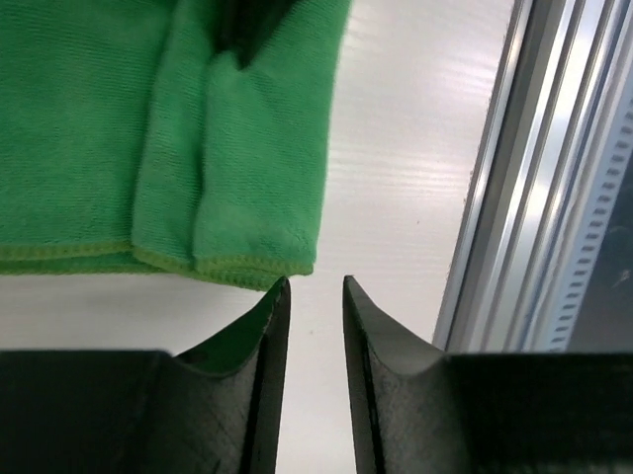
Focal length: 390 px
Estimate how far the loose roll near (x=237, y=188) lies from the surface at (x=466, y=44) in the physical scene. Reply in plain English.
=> The direct distance between the surface at (x=466, y=44) and the loose roll near (x=237, y=188) works out to 16.5 cm.
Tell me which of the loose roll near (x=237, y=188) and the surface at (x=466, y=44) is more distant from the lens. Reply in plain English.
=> Looking at the loose roll near (x=237, y=188) and the surface at (x=466, y=44), the one further back is the surface at (x=466, y=44).
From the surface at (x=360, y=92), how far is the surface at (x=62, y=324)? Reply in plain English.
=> Going straight from the surface at (x=360, y=92) to the surface at (x=62, y=324) covers 18.3 cm.
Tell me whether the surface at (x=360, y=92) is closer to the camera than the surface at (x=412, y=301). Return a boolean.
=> true
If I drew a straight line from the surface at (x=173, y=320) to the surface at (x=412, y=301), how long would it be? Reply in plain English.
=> Going straight from the surface at (x=173, y=320) to the surface at (x=412, y=301) covers 15.4 cm.
